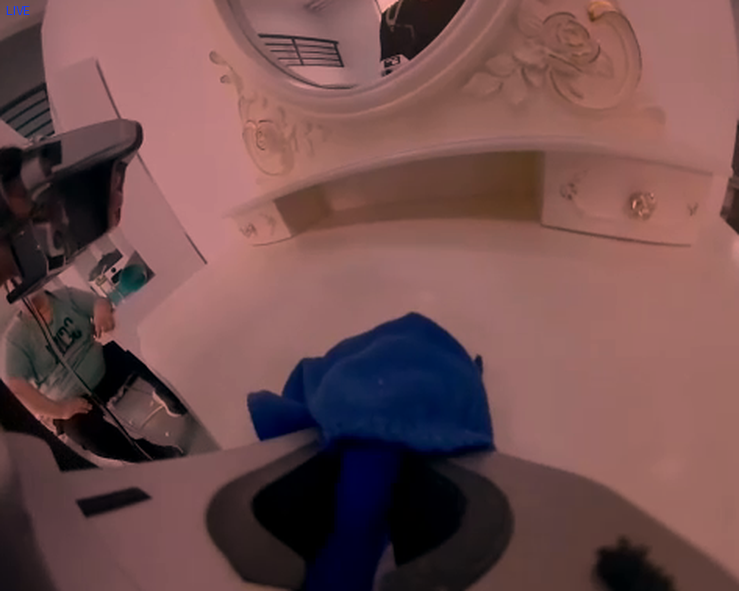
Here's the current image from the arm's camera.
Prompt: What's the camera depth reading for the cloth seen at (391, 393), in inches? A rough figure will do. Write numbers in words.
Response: Three inches

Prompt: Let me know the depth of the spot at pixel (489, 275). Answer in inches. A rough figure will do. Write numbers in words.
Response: Seven inches

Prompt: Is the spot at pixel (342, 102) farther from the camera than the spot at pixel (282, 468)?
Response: Yes

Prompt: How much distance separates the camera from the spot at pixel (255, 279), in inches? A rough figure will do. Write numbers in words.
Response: Thirteen inches

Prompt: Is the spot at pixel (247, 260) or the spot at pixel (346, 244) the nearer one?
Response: The spot at pixel (346, 244)

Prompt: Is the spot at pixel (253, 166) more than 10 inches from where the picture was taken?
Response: Yes

